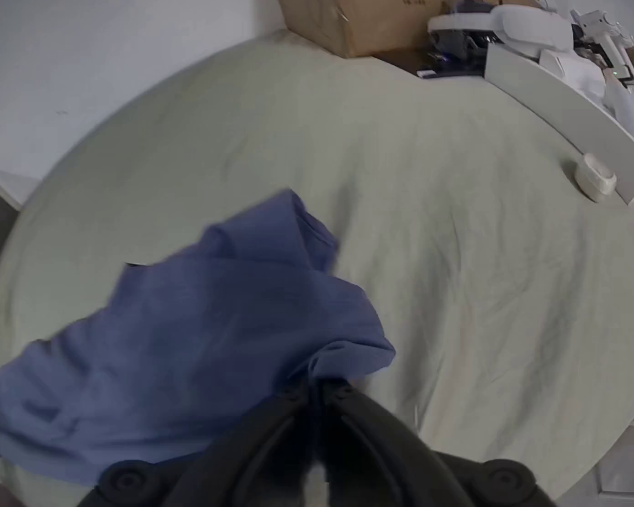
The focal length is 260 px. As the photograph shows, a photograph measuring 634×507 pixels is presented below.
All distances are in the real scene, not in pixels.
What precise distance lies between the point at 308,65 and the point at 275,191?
0.337m

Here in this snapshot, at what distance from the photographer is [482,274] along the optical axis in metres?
0.148

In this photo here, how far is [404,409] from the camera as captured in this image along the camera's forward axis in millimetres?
117

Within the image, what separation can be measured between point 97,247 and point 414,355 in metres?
0.350

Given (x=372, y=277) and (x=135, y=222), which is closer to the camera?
(x=372, y=277)

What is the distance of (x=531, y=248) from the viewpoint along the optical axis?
0.148m

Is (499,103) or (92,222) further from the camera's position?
(92,222)

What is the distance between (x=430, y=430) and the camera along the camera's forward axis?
10.8 cm

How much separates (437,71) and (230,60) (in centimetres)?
53.1

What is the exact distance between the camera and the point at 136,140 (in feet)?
1.284

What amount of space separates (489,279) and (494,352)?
4.8 cm

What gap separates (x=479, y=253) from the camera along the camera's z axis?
0.510 feet

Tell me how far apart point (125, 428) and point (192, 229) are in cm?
17.3

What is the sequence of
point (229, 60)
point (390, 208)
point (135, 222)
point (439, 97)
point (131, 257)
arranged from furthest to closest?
point (229, 60) > point (439, 97) > point (135, 222) > point (131, 257) > point (390, 208)

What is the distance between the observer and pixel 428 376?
12.4cm

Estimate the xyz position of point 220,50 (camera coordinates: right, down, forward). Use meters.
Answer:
(-0.337, -0.733, 0.707)

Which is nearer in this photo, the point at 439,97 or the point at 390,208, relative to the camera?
the point at 390,208

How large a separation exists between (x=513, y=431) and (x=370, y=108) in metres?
0.323

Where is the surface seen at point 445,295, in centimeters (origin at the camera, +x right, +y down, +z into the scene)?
(7.9, 2.5, 14.6)

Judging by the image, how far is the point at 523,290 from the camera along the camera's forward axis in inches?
5.32

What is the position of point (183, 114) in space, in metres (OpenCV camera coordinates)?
(-0.239, -0.256, 0.388)

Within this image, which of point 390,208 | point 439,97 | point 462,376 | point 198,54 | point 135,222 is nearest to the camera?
point 462,376

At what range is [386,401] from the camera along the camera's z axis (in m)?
0.121
